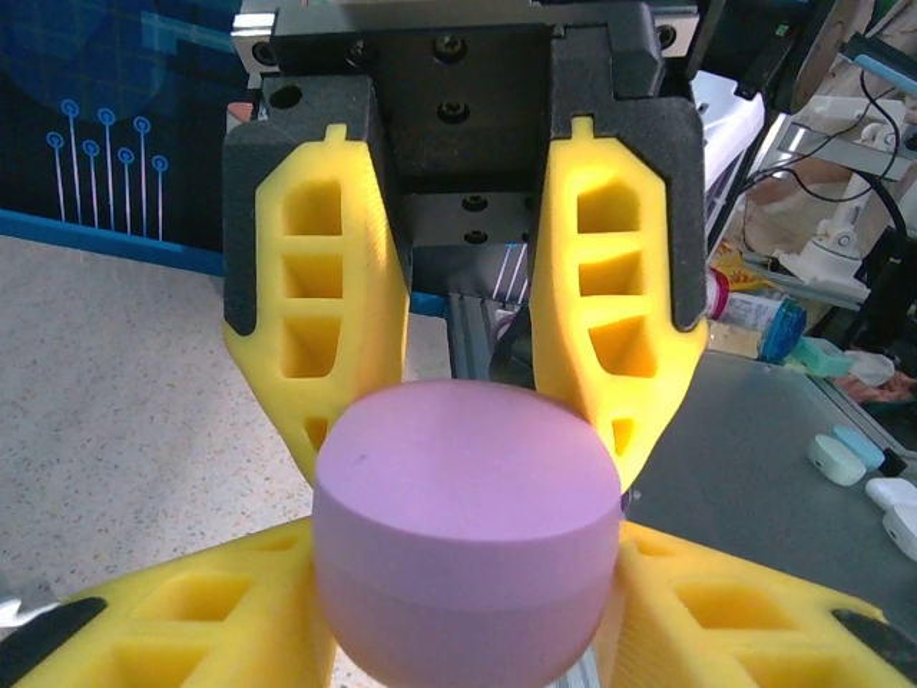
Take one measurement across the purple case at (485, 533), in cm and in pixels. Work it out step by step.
True size ≈ 3.7 cm
Opposite edges: (313, 533), (618, 533)
Size in pixels = 618 − 313 = 305 px
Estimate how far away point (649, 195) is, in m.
0.09
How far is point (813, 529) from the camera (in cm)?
52.4
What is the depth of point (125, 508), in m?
0.36
